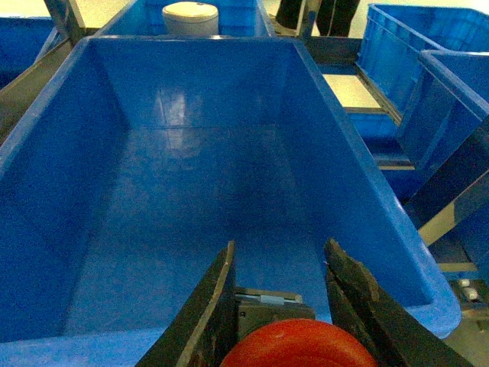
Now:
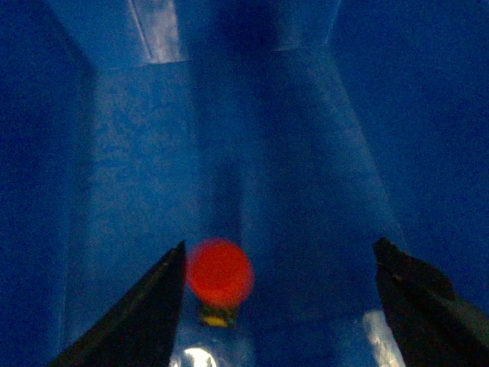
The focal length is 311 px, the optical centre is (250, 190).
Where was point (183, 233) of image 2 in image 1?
[167, 213]
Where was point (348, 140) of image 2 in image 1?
[282, 173]
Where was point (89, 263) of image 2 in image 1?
[105, 223]
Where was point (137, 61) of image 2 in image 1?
[156, 125]
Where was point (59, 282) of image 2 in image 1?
[85, 229]
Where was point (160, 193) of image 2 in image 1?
[157, 192]
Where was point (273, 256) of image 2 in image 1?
[222, 229]
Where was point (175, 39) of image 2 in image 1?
[182, 116]
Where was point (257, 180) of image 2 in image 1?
[220, 190]
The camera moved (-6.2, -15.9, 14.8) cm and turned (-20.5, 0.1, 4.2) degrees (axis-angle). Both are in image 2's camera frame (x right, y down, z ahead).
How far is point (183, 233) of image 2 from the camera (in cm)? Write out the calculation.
Same point in image 1: (167, 213)
Lens distortion: small
Without the rotation = (167, 213) rotated by (20.5, -0.1, -4.2) degrees = (161, 106)
Shift in y = 106 − 233 = -127 px
Pixels from centre = 106 − 190 = -84 px
Depth = (focal length × move down − pixels from centre × move ahead) / shift = (311 × (-15.9) − (-84) × 14.8) / (-127) = (-4944.9 − (-1243.2)) / (-127) = -3701.7 / (-127) = 29.1 cm
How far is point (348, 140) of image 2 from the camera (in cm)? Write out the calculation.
Same point in image 1: (282, 173)
Lens distortion: small
Without the rotation = (282, 173) rotated by (20.5, -0.1, -4.2) degrees = (279, 51)
Shift in y = 51 − 140 = -89 px
Pixels from centre = 51 − 190 = -139 px
Depth = (focal length × move down − pixels from centre × move ahead) / shift = (311 × (-15.9) − (-139) × 14.8) / (-89) = (-4944.9 − (-2057.2)) / (-89) = -2887.7 / (-89) = 32.4 cm
